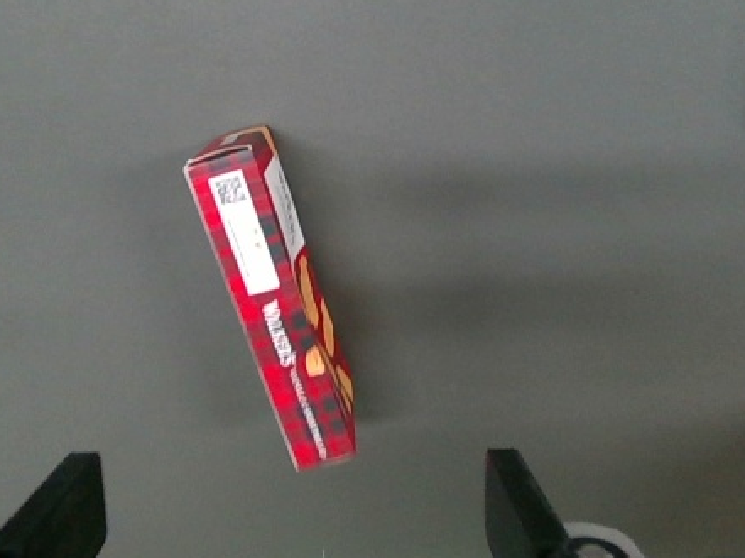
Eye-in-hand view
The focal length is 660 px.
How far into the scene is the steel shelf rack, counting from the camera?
not in this picture
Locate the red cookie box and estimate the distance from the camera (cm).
274,301, 40.1 cm
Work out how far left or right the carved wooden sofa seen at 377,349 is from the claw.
carved wooden sofa not visible
